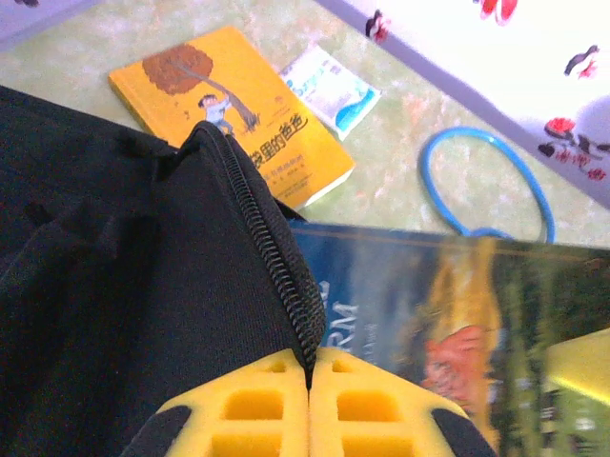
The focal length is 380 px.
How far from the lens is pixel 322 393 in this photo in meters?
0.069

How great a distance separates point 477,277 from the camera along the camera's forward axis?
198mm

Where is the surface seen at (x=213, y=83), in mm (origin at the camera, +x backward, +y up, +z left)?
(-375, 146, 92)

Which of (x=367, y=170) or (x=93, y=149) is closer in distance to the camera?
(x=93, y=149)

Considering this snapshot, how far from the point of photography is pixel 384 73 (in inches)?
19.03

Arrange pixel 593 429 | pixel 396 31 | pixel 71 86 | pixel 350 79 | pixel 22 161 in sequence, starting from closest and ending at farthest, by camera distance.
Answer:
pixel 593 429, pixel 22 161, pixel 71 86, pixel 350 79, pixel 396 31

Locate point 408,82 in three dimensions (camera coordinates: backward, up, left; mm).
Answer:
(-490, 192, -136)

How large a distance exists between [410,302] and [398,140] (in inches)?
11.21

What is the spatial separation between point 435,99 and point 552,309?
0.374m

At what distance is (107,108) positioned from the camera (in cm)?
34.9

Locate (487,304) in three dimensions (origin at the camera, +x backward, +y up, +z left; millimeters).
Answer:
(-193, -39, -95)

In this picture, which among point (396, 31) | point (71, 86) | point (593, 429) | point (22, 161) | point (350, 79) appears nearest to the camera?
point (593, 429)

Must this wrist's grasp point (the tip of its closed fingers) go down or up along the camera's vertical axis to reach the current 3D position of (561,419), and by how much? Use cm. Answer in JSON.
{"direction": "down", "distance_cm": 5.6}

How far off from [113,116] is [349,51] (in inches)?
11.75

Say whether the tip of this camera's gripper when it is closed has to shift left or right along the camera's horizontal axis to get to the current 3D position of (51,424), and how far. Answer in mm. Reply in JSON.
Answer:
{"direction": "left", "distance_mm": 144}

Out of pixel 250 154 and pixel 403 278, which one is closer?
pixel 403 278

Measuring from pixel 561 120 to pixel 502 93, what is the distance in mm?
85

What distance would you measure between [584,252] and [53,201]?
342 mm

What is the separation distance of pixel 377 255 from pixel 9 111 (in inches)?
11.86

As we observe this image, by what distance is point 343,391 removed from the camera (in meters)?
0.070

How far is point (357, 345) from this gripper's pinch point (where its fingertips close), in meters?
0.109

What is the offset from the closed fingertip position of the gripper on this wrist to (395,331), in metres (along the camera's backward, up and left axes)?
(-0.100, -0.024, -0.046)

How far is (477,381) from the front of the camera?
0.181m

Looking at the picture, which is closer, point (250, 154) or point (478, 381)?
point (478, 381)

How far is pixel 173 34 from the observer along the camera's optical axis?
41.0 cm

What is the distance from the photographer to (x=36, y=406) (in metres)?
0.210

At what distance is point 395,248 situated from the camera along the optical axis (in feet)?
0.692
